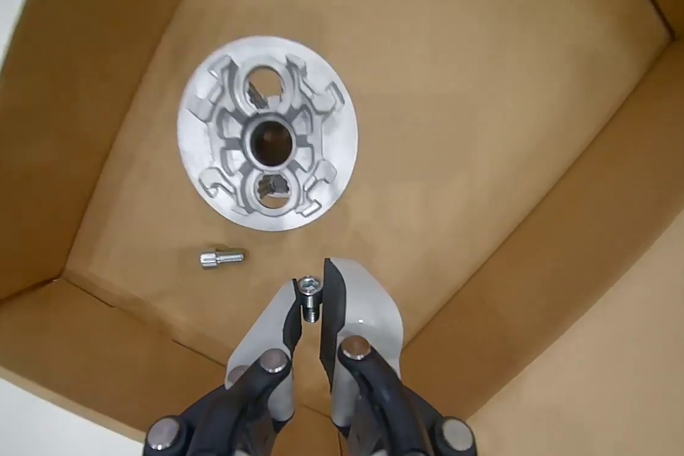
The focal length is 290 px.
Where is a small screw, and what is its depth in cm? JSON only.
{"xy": [212, 259], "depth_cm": 15.9}
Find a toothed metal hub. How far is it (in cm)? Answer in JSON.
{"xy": [271, 164], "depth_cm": 9.3}
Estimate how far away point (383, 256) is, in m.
0.172
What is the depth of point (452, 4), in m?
0.125
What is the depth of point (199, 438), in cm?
6.6
